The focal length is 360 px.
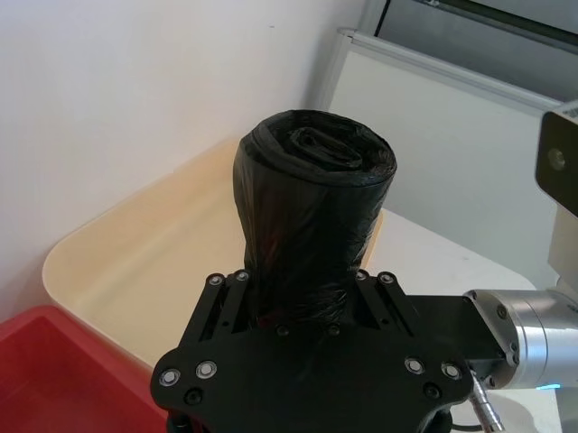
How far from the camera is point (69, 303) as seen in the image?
1.149ft

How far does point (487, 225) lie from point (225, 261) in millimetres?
586

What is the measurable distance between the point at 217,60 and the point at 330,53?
39.3 cm

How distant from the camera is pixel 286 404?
0.286 feet

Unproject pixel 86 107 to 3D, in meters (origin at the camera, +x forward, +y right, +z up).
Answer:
(0.275, -0.159, 0.081)

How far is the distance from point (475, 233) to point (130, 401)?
73.8 cm

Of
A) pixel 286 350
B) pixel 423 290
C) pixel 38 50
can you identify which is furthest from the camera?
pixel 423 290

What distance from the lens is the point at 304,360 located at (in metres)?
0.10

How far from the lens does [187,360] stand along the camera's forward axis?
10.0cm

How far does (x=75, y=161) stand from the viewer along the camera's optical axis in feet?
0.94

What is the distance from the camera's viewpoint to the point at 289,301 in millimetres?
131

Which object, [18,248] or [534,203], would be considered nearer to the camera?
[18,248]

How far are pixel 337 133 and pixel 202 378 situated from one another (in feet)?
0.28

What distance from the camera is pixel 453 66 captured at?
647 millimetres

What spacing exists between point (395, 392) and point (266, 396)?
0.03 meters

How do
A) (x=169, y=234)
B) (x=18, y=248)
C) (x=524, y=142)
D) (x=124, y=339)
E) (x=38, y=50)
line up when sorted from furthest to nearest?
(x=524, y=142) → (x=169, y=234) → (x=124, y=339) → (x=18, y=248) → (x=38, y=50)

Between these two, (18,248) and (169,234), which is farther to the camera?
(169,234)

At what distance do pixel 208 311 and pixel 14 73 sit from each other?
20.8 cm

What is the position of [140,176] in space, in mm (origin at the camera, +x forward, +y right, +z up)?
(371, -157, 36)

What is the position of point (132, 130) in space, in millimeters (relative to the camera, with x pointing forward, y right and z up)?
(330, -147, 75)

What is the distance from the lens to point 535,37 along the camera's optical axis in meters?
0.76

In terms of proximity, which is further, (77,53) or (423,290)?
(423,290)

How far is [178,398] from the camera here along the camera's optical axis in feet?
0.29
